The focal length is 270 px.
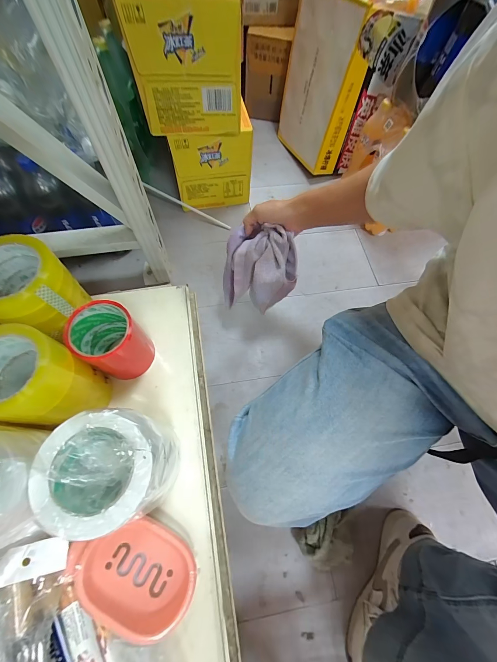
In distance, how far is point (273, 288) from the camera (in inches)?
20.56

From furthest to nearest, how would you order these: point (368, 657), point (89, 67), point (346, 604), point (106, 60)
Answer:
point (106, 60) > point (346, 604) > point (368, 657) > point (89, 67)

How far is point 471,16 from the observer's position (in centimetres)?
45.1

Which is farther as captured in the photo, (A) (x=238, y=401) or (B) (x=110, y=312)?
(A) (x=238, y=401)

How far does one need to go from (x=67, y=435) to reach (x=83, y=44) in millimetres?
426

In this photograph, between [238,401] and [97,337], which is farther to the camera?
[238,401]

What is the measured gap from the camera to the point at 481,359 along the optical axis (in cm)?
23.5

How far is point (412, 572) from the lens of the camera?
410 millimetres

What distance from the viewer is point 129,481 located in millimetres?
264

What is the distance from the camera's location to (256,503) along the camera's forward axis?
0.327 meters

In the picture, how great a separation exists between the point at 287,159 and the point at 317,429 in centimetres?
89.9

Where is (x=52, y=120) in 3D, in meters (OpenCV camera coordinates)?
(-0.337, -0.362, 0.465)

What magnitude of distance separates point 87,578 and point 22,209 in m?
0.650

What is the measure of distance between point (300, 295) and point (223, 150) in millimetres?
406

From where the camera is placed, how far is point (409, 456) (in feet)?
1.094

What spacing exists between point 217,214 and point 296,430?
2.241 feet

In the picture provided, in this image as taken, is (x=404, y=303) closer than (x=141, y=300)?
Yes

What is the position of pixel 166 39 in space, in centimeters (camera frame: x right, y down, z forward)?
(-13.9, -49.6, 45.9)

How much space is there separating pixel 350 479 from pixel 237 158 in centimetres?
73.4

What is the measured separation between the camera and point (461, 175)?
0.624 ft

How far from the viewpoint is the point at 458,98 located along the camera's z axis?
16.9cm

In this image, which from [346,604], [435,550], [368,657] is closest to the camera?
[368,657]

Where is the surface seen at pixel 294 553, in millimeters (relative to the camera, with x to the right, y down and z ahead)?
(84, 410, 498)
